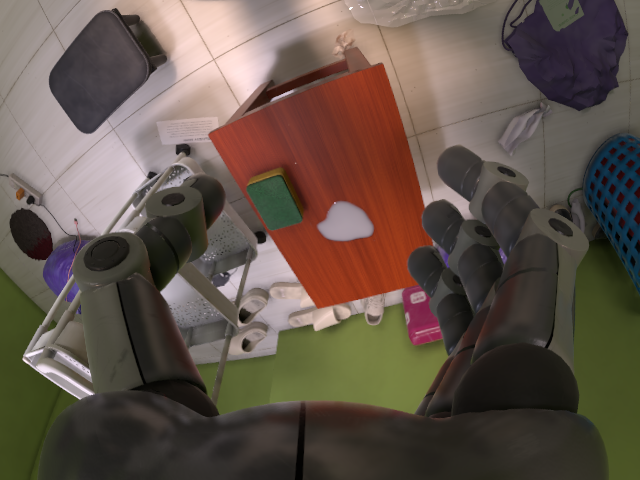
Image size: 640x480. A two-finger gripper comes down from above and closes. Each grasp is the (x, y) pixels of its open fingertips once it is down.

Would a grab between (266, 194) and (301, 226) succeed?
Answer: No

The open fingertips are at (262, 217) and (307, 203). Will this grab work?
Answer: Yes

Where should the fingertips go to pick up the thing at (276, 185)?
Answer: [[245, 188], [296, 177]]

